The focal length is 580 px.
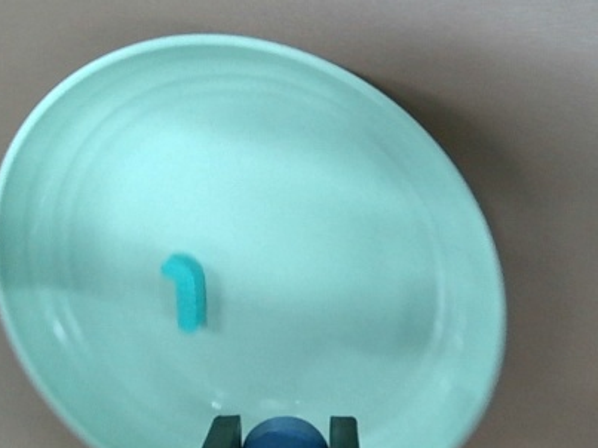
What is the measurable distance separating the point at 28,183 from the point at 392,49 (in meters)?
0.14

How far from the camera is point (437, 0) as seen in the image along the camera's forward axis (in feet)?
0.61

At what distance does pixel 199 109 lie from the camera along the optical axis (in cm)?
21.2

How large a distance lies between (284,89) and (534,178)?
0.304 feet

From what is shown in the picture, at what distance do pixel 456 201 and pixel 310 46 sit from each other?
0.07 m

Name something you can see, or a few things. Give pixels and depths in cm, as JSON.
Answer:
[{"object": "green plate", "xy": [330, 181], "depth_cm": 21.1}]

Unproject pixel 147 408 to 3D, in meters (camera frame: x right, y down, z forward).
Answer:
(-0.068, 0.083, 0.260)

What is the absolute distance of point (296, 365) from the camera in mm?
241

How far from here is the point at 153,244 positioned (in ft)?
0.78

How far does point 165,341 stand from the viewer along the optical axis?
25.3 centimetres

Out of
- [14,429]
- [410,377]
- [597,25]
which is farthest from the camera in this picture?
[14,429]

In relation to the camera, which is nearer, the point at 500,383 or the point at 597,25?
the point at 597,25

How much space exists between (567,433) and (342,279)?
112 mm

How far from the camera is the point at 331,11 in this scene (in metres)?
0.20

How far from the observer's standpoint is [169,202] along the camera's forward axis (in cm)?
23.0

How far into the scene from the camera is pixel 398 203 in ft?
0.67

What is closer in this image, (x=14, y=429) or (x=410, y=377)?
(x=410, y=377)

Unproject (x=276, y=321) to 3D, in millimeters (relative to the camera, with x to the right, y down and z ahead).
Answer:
(-9, 40, 236)
